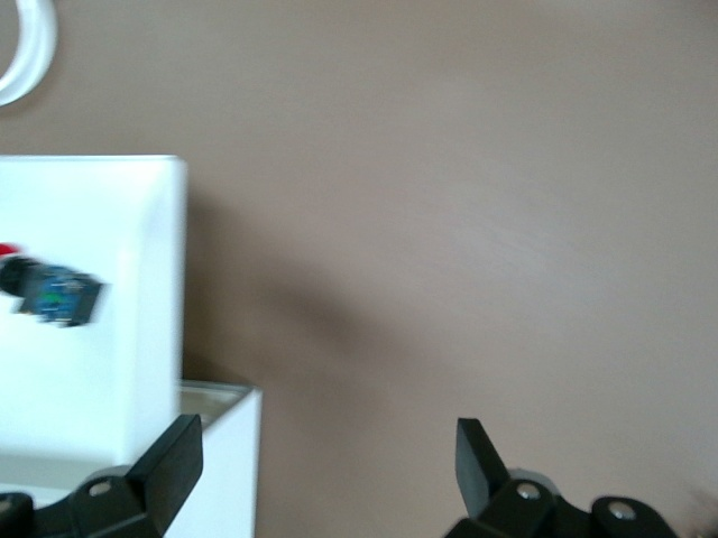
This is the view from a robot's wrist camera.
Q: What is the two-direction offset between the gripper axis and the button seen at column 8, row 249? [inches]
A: Left 10.4 inches; up 2.2 inches.
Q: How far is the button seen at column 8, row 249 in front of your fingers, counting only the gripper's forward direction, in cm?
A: About 18.2 centimetres.
